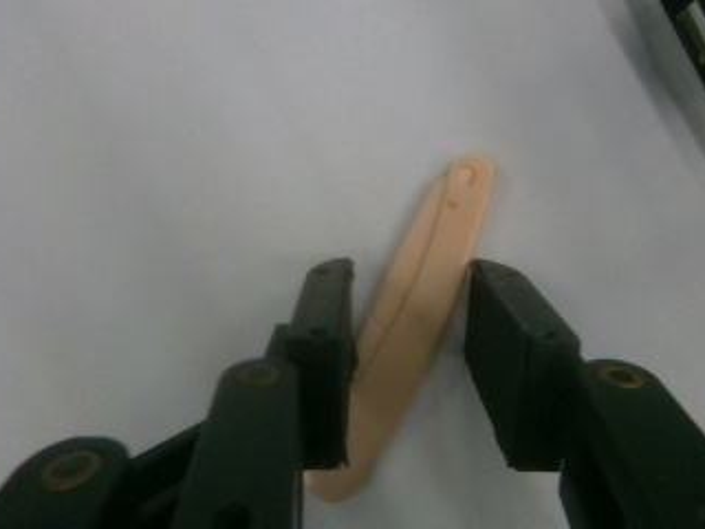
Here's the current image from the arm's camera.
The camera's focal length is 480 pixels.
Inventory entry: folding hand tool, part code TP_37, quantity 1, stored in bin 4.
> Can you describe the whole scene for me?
Two dark jaws reach in from the bottom of the view, on either side of a slim peach-coloured object that looks like a folded razor or knife. It lies at a slant on a plain, pale grey surface. The edge of something dark shows in the top right corner.
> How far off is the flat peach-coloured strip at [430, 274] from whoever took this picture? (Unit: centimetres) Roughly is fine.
roughly 11 cm
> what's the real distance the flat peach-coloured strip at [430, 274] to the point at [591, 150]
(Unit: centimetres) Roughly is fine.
roughly 5 cm
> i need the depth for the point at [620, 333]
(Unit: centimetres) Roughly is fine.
roughly 11 cm
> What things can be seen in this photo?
Gripper fingers, a slim folded item, a pale surface, and part of something dark in a corner.
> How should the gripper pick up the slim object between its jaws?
Close gently across its narrow width, keeping it folded.
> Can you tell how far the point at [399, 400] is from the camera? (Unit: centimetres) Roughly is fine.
roughly 11 cm
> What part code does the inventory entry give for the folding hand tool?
The part code given is TP_37.
